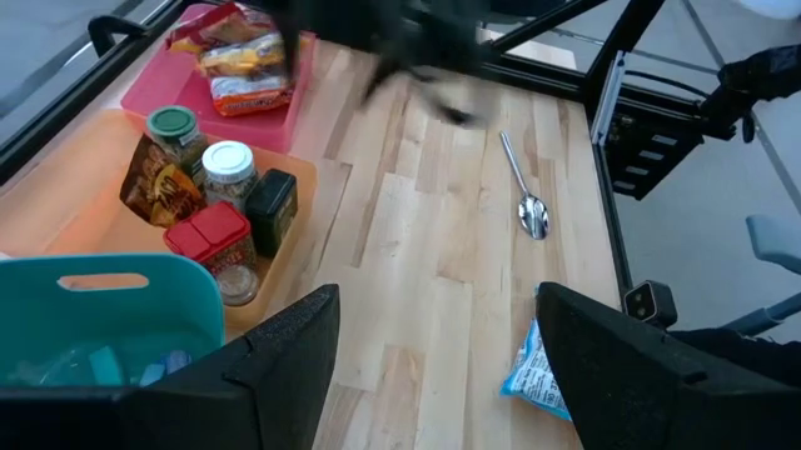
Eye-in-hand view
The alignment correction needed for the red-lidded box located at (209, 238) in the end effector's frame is 7.2 inches to the left and 2.9 inches down.
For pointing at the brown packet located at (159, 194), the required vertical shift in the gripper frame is down.
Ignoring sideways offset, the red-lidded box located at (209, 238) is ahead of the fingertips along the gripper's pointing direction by 9.3 inches.
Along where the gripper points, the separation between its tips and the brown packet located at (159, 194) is 10.6 inches.
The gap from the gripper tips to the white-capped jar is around 12.7 inches.
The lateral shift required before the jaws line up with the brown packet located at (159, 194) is 9.5 inches to the left.
